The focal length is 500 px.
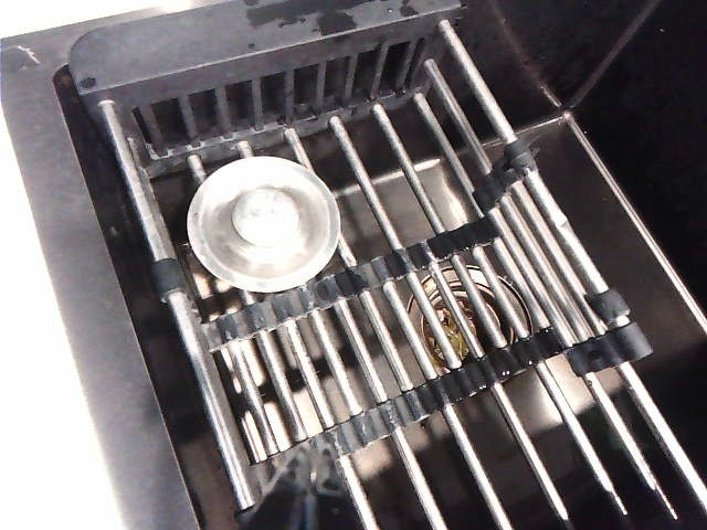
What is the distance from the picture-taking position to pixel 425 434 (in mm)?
372

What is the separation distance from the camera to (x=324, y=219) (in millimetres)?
298

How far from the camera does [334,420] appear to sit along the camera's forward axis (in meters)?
0.272

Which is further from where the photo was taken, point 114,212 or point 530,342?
point 530,342

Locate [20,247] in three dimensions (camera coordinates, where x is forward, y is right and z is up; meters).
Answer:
(0.215, -0.146, 0.008)

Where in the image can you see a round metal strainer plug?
(263, 223)

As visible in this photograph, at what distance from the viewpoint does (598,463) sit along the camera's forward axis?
28.2 cm

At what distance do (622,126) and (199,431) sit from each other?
46.8 cm

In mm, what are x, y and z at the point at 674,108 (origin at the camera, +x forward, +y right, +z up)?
(436, 270, 137)

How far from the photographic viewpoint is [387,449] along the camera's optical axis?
0.369 metres

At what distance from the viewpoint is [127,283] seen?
0.216m

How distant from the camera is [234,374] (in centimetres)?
28.6

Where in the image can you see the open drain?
[470, 314]

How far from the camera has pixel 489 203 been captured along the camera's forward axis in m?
0.311

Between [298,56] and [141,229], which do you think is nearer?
[141,229]

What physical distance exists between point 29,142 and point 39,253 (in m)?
0.053

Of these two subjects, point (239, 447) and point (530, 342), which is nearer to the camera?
point (239, 447)

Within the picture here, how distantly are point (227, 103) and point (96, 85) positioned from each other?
69 mm

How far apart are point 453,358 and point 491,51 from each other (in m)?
0.244
